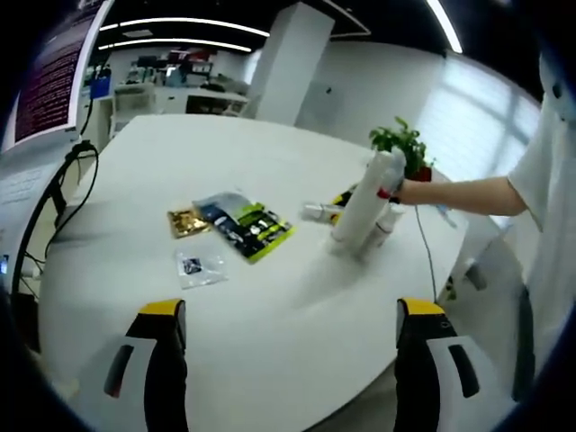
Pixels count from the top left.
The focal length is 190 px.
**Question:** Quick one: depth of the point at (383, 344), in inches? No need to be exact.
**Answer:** 8in.

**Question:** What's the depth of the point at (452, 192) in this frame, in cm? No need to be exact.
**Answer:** 30cm.

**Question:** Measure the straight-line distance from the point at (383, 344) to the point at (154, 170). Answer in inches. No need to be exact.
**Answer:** 22in.

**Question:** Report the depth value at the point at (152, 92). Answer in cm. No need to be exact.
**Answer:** 111cm.

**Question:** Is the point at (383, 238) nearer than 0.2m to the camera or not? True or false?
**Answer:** False.

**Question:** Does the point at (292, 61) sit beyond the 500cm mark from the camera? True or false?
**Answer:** False.

